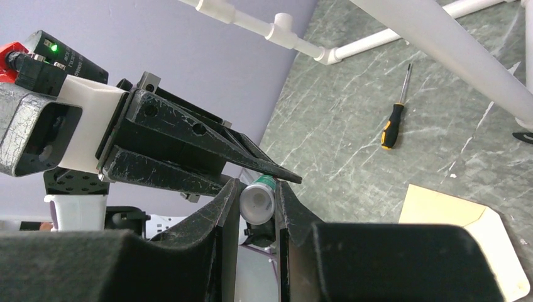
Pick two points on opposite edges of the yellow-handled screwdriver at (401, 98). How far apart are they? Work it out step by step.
True size ≈ 14.9 cm
Endpoints: (385, 148), (410, 71)
Apparent size = √((410 - 385)² + (148 - 71)²) = 81 px
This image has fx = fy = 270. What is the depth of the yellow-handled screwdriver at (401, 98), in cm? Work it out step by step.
Depth = focal length × true size / apparent size = 270 × 14.9 / 81 = 49.7 cm
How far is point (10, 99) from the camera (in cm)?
13.0
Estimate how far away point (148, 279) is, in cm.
3.9
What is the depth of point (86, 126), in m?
0.169
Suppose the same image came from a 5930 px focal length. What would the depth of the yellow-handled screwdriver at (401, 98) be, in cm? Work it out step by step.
Depth = focal length × true size / apparent size = 5930 × 14.9 / 81 = 1090.8 cm
